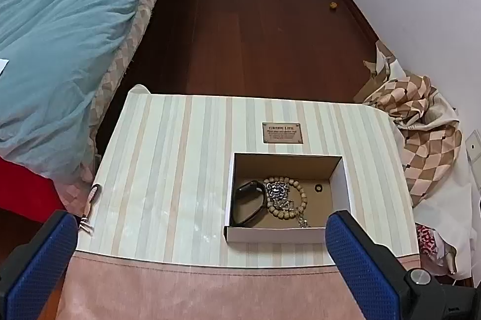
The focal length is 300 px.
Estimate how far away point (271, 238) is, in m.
0.402
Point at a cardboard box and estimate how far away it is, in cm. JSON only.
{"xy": [308, 168], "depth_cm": 46.3}
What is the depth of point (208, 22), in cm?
164.0
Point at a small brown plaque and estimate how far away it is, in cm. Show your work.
Pixel: (275, 133)
Opposite edges: (262, 132), (301, 133)
Size in the image = √((301 − 262)² + (133 − 132)²) = 39 px
Actual size ≈ 7.5 cm
Depth = focal length × actual size / size in the image = 300 × 7.5 / 39 = 57.7 cm
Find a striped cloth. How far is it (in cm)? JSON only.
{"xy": [166, 164], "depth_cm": 53.4}
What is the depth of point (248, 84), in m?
1.291
